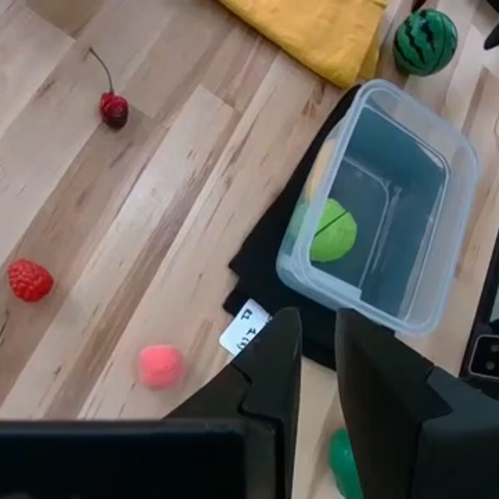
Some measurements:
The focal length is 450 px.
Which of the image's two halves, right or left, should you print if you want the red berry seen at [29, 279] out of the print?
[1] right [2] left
[1]
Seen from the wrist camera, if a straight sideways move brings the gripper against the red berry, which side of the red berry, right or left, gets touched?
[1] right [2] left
[1]
